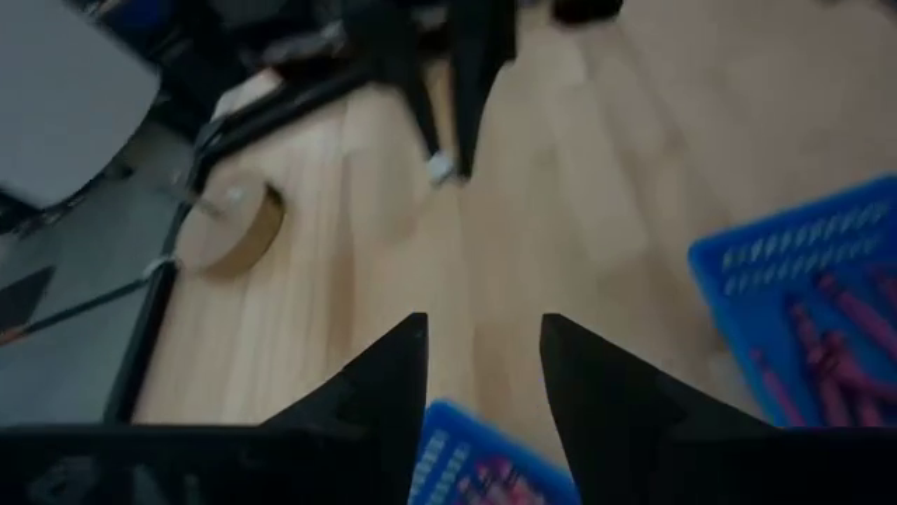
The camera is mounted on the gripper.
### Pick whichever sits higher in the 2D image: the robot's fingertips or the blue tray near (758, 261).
the blue tray near (758, 261)

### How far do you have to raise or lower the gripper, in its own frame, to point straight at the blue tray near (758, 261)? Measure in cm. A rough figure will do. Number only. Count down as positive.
3

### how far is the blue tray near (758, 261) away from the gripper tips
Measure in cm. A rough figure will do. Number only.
20

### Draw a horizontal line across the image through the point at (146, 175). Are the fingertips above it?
no

